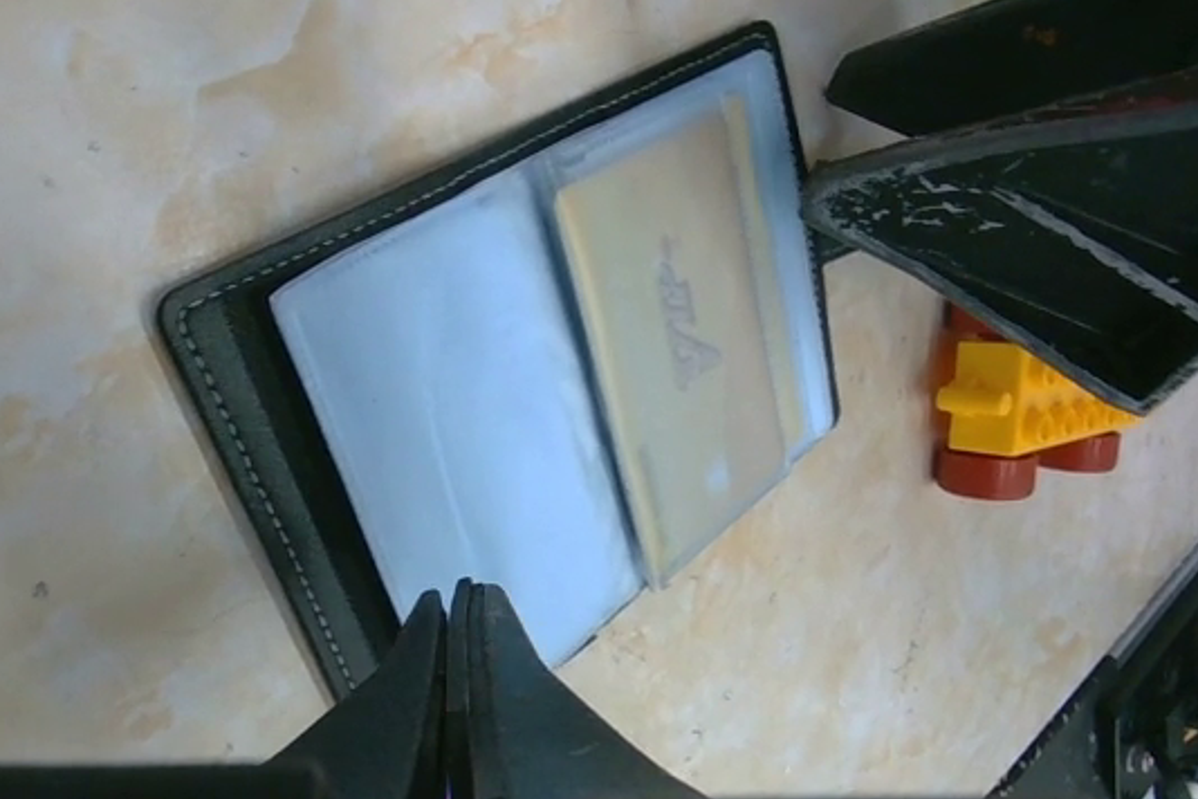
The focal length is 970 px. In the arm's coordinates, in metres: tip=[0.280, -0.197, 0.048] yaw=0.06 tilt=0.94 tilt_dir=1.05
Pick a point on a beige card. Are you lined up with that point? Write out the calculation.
Beige card: pixel (662, 223)
Spot straight below the gripper: (367, 574)
Gap right in the image ≈ 0.072 m
Gap up in the image ≈ 0.066 m
Image right, in the arm's axes = (cos(yaw), sin(yaw)) = (cos(0.06), sin(0.06)) = (0.998, 0.060)
Image up, in the arm's axes = (-sin(yaw), cos(yaw)) = (-0.060, 0.998)
Move = gap right × image right + gap up × image up = 0.072 × (0.998, 0.060) + 0.066 × (-0.060, 0.998) = (0.068, 0.070) m
New position = tip + move = (0.280, -0.197) + (0.068, 0.070) = (0.348, -0.127) m
Distance to move = √(0.068² + 0.070²) = 0.098 m
Lined up (within 0.02 m)? 0.098 ≥ 0.02, so no
